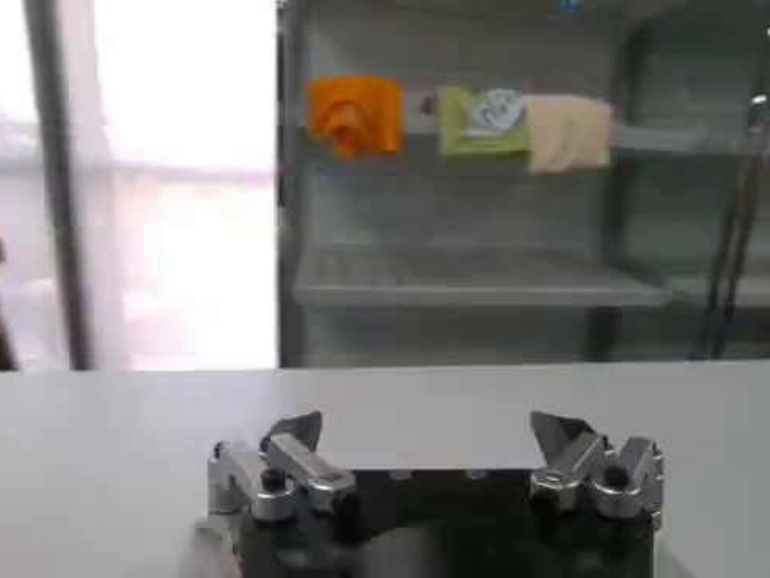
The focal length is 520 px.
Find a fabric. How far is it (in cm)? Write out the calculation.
Location: (355, 107)
Opposite edges: (308, 117), (399, 117)
Apparent size = 399 − 308 = 91 px
Actual size ≈ 18.1 cm
Depth = focal length × actual size ÷ apparent size = 520 × 18.1 ÷ 91 = 103.4 cm
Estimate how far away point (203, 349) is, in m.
1.733
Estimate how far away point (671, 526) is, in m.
0.360
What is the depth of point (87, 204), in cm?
158.4
